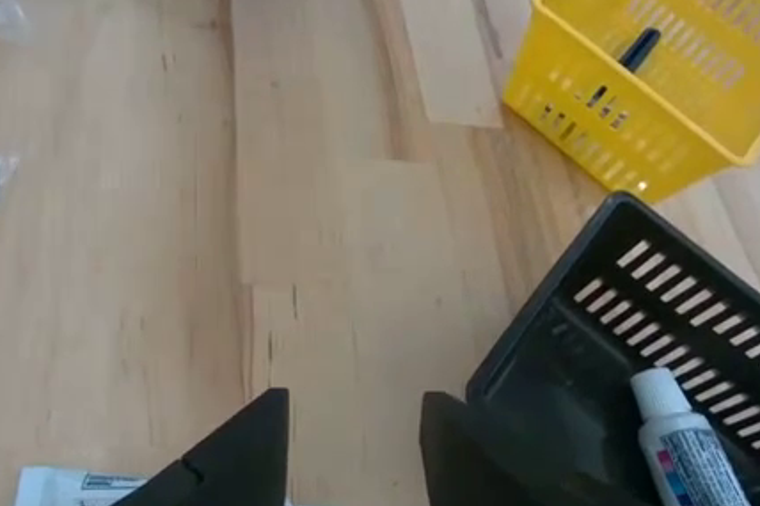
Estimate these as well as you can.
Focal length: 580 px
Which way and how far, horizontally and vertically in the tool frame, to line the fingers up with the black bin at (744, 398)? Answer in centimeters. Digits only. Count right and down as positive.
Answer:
(15.6, 5.3)
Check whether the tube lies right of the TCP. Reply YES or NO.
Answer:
YES
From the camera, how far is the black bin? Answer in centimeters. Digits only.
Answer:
22.1
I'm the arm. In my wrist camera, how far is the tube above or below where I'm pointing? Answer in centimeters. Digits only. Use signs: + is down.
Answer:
6.4
